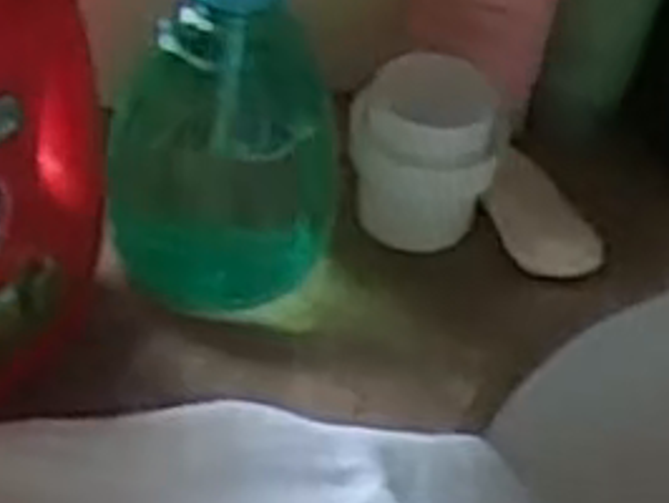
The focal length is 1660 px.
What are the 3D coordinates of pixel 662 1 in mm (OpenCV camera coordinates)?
(132, -100, 664)

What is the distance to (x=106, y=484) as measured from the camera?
53.1 cm

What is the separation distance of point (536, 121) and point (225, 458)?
9.54 inches

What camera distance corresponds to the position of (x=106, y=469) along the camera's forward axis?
0.533 meters

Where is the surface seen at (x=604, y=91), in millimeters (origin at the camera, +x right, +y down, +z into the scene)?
(114, -67, 698)

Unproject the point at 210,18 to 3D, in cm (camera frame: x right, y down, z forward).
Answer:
(-4.2, -7.9, 56.4)

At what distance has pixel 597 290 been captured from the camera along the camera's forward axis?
2.149 ft

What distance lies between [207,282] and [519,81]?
0.164 metres

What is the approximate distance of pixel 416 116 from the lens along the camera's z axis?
2.035 feet

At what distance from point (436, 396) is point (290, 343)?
2.26 inches

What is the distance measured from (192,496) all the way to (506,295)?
172 mm

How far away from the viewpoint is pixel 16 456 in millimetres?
528

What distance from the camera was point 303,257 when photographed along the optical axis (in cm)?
63.3

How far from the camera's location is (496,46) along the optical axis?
2.248ft

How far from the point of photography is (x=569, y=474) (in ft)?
2.506

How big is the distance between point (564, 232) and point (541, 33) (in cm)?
8.5

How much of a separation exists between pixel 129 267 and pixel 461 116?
137 millimetres

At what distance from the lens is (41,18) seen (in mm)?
513
